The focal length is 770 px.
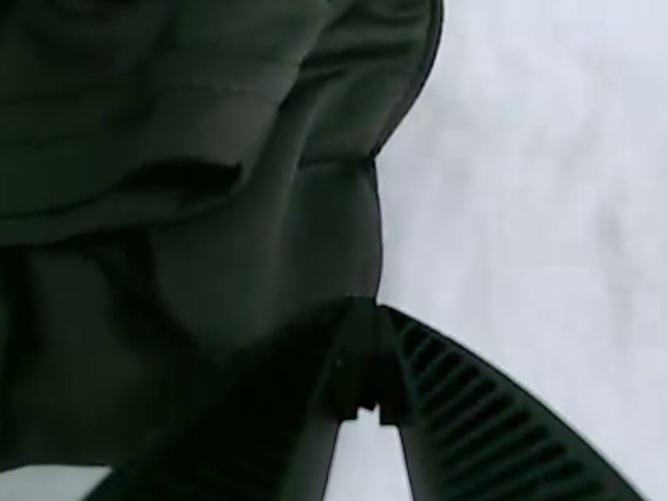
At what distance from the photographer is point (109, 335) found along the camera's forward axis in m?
0.134

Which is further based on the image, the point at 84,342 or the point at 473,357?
the point at 84,342

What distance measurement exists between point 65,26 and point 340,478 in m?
0.088

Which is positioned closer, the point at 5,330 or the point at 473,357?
the point at 473,357

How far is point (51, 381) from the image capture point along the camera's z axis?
0.454 feet

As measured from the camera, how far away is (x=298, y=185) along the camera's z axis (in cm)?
12.8

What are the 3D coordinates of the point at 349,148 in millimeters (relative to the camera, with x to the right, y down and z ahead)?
(3, -17, 130)

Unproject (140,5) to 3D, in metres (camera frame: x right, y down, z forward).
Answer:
(-0.028, -0.036, 0.114)

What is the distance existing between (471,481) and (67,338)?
0.076 meters

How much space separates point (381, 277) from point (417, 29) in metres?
0.044

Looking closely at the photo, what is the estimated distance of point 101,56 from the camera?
113 mm

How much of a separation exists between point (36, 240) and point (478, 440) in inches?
2.90

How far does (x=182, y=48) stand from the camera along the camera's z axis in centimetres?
11.0

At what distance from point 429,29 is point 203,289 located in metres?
0.056

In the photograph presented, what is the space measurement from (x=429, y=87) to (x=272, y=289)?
4.7 cm

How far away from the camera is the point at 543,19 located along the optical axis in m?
0.133

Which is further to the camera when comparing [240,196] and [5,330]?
[5,330]

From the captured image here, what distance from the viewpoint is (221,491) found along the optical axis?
0.090 meters

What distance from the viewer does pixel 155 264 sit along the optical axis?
119 millimetres

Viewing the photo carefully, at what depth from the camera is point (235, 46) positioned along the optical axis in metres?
0.110

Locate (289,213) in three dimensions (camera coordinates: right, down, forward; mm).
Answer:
(-7, -6, 125)
